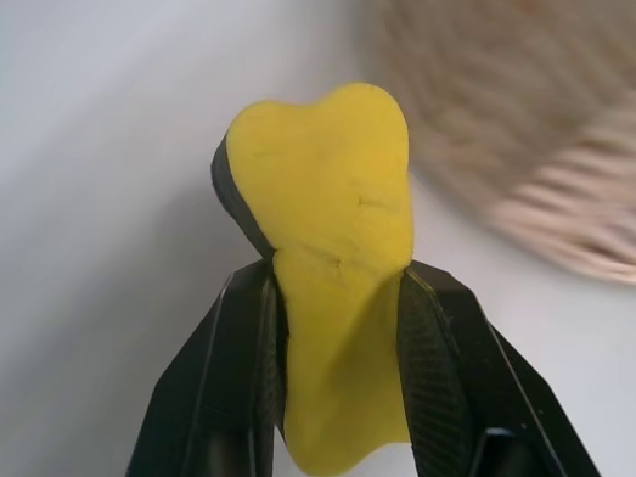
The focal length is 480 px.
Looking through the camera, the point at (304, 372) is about 3 inches away.
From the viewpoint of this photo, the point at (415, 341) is 3 inches away.
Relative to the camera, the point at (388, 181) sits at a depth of 4 inches.
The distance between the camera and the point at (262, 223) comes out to 3 inches.
